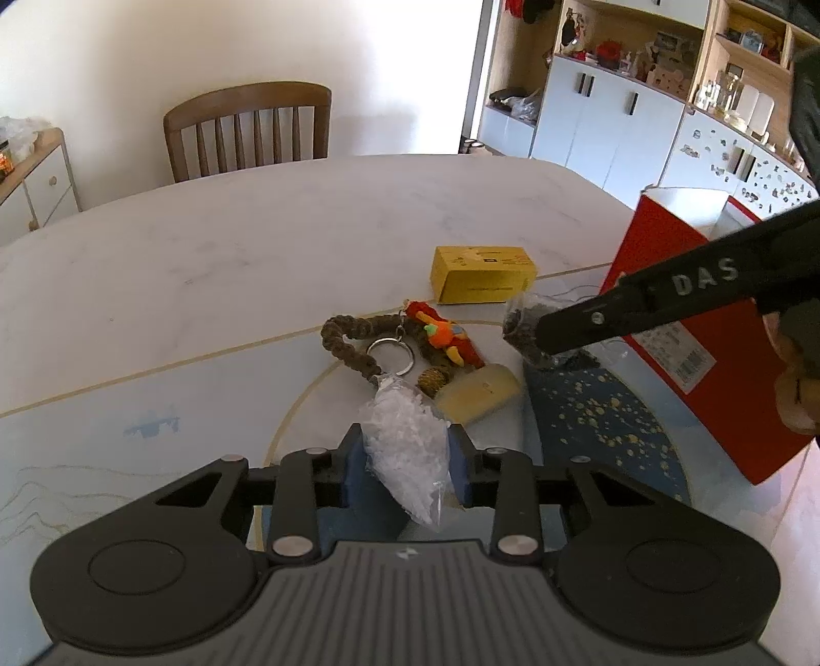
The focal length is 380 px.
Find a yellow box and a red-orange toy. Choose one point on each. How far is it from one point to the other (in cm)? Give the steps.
Yellow box: pixel (485, 273), depth ≈ 24.9 cm
Red-orange toy: pixel (440, 333), depth ≈ 21.2 cm
Difference in the image plane ≈ 5.3 cm
Depth difference = 24.9 - 21.2 = 3.7 cm
Total distance = sqrt(difference in the image plane^2 + depth difference^2) = sqrt(5.3^2 + 3.7^2) = 6.5 cm
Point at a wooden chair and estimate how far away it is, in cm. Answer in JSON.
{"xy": [248, 99], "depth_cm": 77.0}
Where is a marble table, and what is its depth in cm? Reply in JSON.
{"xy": [255, 240], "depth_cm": 29.9}
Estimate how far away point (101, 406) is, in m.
0.17
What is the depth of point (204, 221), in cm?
31.5
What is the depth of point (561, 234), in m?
0.37
